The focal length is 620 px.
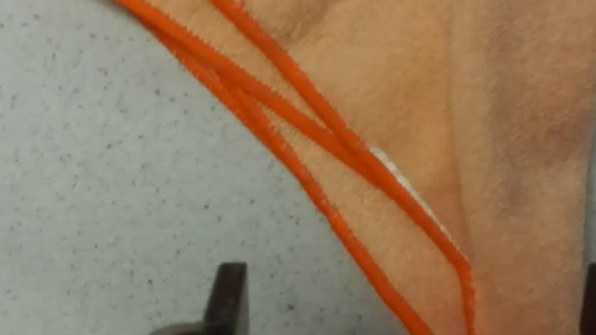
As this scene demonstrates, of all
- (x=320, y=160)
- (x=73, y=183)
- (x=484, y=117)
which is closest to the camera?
(x=484, y=117)

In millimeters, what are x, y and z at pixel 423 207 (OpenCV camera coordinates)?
(43, 14, 212)

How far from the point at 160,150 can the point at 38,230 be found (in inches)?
2.44

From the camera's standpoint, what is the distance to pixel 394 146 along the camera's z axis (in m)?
0.213

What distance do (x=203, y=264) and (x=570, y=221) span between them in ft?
0.425

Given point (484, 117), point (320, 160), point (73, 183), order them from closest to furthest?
point (484, 117)
point (320, 160)
point (73, 183)

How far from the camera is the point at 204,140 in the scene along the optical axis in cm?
22.9

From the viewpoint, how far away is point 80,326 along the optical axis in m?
0.248

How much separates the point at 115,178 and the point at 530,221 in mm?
149

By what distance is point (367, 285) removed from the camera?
0.225 meters

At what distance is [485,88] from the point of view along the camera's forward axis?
0.195 m

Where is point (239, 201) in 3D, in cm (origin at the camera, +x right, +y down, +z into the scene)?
(-2.2, 1.3, 22.9)

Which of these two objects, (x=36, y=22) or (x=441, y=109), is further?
(x=36, y=22)

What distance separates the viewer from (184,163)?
231 mm

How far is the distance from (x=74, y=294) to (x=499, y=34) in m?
0.184

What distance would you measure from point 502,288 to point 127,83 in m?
0.150

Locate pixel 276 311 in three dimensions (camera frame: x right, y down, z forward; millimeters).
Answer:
(-8, 54, 232)

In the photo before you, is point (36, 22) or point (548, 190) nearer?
point (548, 190)

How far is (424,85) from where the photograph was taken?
0.208 metres

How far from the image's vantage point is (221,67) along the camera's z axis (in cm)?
21.7

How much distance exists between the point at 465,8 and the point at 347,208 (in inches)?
2.99

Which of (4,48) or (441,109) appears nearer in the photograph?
(441,109)

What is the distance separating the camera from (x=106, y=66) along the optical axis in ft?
0.761
